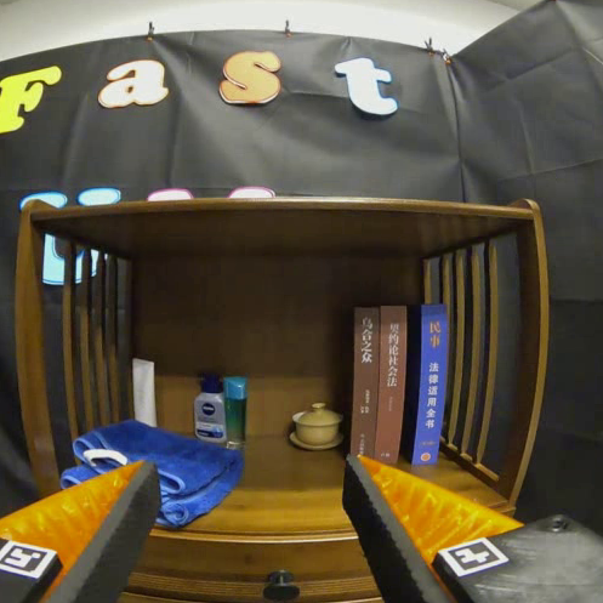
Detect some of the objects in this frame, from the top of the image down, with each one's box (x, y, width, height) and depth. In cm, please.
orange letter s: [220, 51, 63, 53], 110.7 cm
blue book: [403, 305, 46, 161], 51.7 cm
brown book: [374, 306, 34, 159], 53.8 cm
brown book: [348, 307, 33, 150], 54.0 cm
white tube: [132, 358, 26, 69], 63.6 cm
clear bottle: [194, 374, 33, 71], 66.2 cm
green bottle: [223, 376, 25, 73], 62.0 cm
beige lidded teacup: [294, 403, 48, 43], 60.2 cm
blue towel: [73, 420, 166, 75], 43.3 cm

